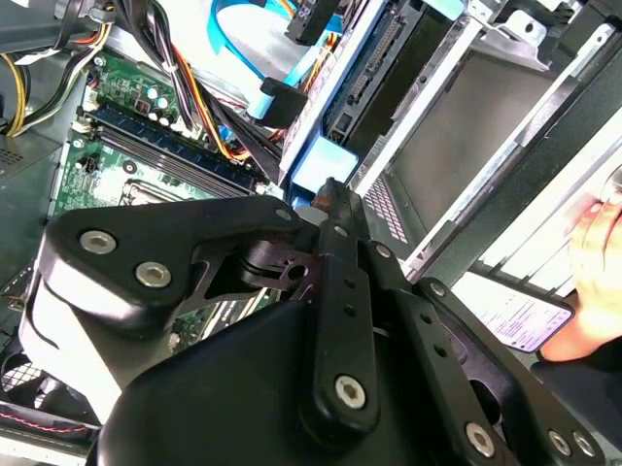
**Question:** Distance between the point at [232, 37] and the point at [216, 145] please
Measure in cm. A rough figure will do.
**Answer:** 9 cm

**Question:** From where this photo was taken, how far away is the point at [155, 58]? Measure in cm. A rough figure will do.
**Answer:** 23 cm

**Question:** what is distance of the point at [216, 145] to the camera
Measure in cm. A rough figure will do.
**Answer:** 28 cm

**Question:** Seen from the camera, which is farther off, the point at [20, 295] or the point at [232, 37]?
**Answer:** the point at [20, 295]

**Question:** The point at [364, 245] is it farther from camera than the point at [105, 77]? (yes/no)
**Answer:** no

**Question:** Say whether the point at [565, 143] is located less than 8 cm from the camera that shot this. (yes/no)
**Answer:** no

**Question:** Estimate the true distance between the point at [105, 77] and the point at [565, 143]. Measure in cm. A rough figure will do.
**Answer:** 30 cm

